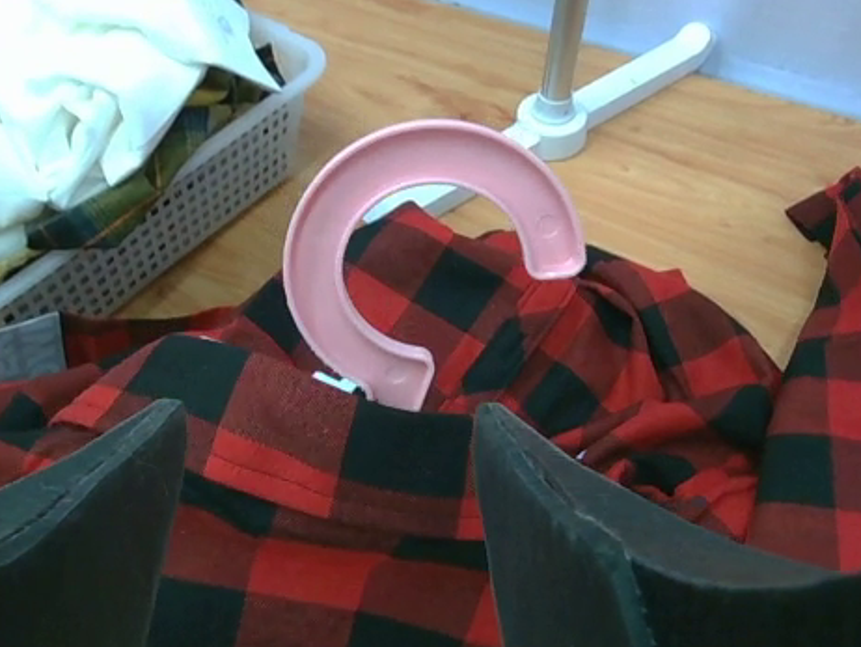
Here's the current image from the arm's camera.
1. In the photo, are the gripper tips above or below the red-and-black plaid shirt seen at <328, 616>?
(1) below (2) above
2
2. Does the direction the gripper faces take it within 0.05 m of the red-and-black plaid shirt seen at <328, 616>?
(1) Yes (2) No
2
